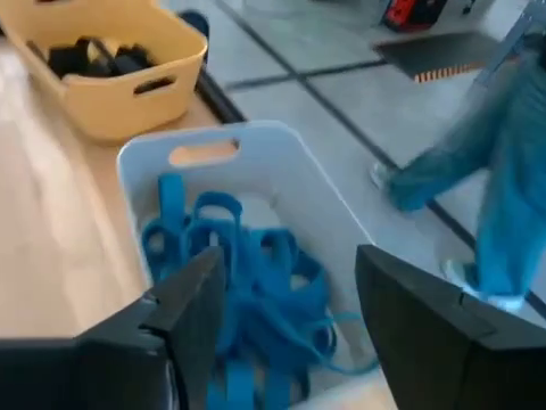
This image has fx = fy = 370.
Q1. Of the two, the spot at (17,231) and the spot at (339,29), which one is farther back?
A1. spot at (339,29)

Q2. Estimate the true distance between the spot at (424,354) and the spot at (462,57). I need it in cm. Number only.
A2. 325.0

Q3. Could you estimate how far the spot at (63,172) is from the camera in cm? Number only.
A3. 31.6

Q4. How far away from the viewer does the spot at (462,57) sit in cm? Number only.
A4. 280.6

